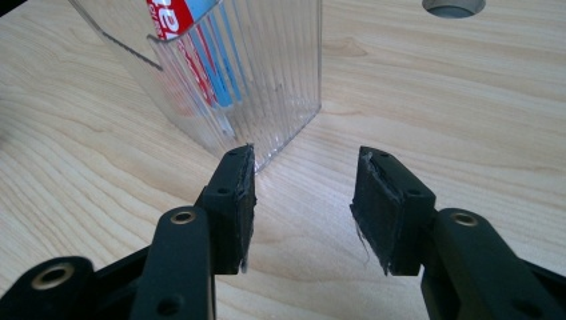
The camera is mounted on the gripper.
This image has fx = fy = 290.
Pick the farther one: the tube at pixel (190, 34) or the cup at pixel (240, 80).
Farther: the cup

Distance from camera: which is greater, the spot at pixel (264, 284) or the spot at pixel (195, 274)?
The spot at pixel (264, 284) is further.

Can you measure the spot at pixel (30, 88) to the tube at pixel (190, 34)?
About 11.9 inches apart.

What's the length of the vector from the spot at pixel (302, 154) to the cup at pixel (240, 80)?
Around 3.0 inches.

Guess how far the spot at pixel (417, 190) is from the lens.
Its depth is about 3.0 inches.

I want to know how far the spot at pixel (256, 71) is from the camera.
Around 5.3 inches.

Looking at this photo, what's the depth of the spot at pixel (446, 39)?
The spot at pixel (446, 39) sits about 9.0 inches away.

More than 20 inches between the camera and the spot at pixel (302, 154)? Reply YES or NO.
NO.

